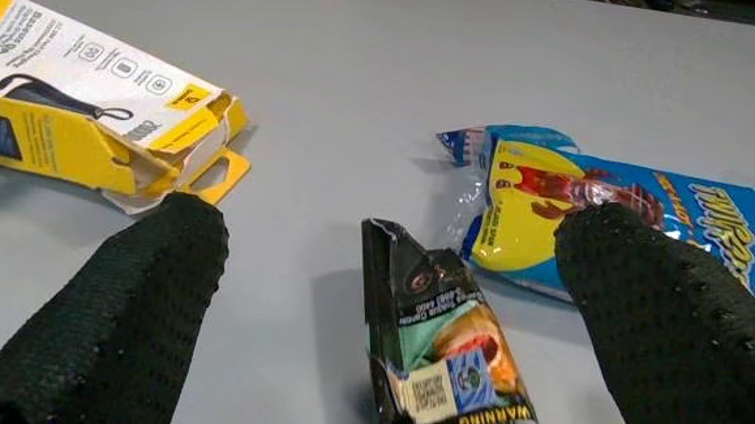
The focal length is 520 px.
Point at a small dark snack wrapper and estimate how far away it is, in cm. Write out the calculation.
Pixel: (453, 401)
Edge pixels: (376, 400), (505, 341)
Size in the image = √((505 - 376)² + (400 - 341)²) = 142 px
Actual size ≈ 4.7 cm
Distance from the camera = focal length × actual size / size in the image = 520 × 4.7 / 142 = 17.2 cm
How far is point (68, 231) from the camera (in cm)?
23.2
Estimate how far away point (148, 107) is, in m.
0.28
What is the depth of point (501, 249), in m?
0.21
